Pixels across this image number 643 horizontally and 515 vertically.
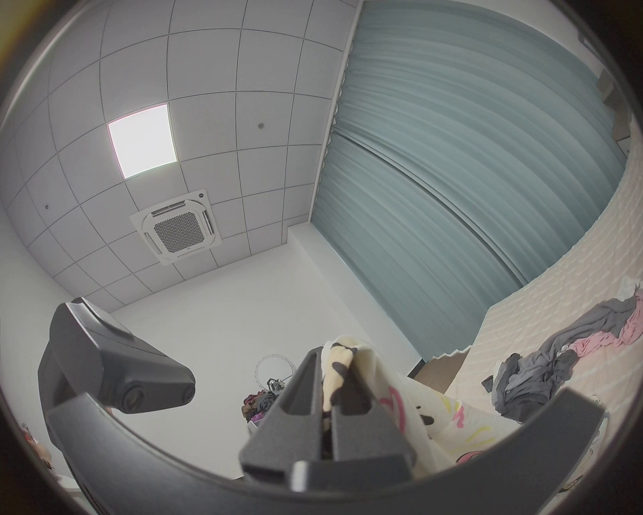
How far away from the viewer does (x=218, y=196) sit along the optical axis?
71.72 inches

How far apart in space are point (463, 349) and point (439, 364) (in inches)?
14.11

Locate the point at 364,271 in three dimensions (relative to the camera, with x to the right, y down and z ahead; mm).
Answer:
(618, 197, 2390)

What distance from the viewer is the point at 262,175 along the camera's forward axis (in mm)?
1964

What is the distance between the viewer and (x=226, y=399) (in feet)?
5.091

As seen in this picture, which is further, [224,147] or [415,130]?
[224,147]

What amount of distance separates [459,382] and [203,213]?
8.800 ft

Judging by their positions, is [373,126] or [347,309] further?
[347,309]

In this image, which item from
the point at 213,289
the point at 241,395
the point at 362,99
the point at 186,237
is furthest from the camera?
the point at 213,289

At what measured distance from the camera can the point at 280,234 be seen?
9.871ft

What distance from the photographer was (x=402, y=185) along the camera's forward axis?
1478 millimetres

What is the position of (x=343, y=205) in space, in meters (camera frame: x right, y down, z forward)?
(0.302, -0.711, 2.296)

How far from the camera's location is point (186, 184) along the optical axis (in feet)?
4.811

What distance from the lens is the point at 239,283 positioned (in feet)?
8.333

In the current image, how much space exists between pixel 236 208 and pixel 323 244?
1.449 meters

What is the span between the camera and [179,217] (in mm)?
1630

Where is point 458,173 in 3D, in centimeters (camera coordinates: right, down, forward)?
(104.8, -64.0, 102.5)

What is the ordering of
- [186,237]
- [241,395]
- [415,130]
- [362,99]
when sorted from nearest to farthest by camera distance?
1. [415,130]
2. [362,99]
3. [241,395]
4. [186,237]

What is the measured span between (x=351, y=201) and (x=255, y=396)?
258.4 cm

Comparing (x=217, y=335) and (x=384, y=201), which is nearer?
(x=384, y=201)

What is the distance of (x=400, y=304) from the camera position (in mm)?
2020

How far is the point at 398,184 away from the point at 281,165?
4.648ft

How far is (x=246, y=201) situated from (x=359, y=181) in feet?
4.756
